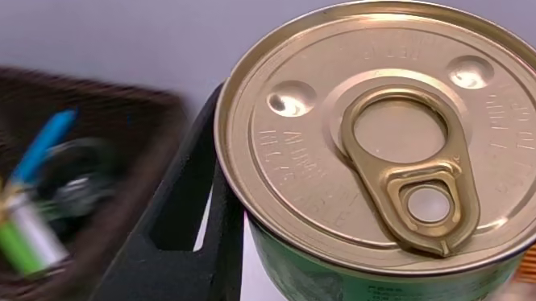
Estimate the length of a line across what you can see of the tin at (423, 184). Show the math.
True size ≈ 6.9 cm
Endpoints: (251, 49), (519, 260)
Apparent size = √((519 - 251)² + (260 - 49)²) = 341 px
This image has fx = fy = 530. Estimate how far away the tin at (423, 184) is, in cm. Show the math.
Distance = focal length · true size / apparent size = 530 · 6.9 / 341 = 10.7 cm
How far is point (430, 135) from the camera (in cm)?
10.2
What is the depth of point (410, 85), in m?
0.108
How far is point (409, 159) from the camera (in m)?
0.098
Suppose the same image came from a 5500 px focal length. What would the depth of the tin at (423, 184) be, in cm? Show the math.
Distance = focal length · true size / apparent size = 5500 · 6.9 / 341 = 111.3 cm
